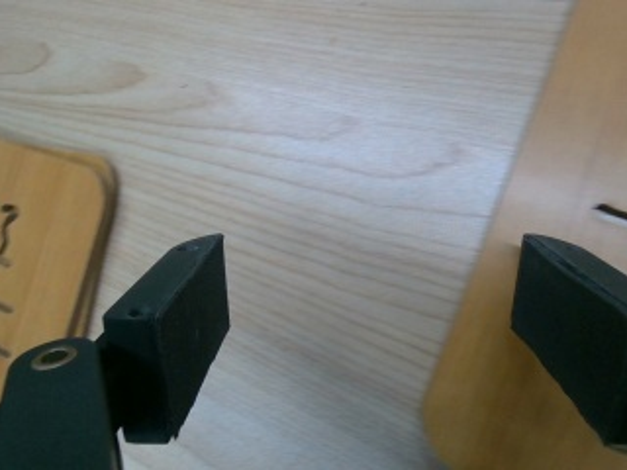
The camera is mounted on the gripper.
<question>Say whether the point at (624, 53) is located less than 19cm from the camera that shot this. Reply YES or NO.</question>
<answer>YES</answer>
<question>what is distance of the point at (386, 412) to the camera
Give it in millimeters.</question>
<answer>Approximately 116mm.</answer>
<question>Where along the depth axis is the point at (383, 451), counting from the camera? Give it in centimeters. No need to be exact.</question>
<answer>Its depth is about 12cm.</answer>
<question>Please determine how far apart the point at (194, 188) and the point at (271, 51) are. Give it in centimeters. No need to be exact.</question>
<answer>Roughly 5cm.</answer>
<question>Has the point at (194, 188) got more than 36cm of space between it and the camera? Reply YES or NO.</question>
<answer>NO</answer>
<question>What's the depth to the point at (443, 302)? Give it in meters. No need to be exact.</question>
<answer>Looks like 0.11m.</answer>
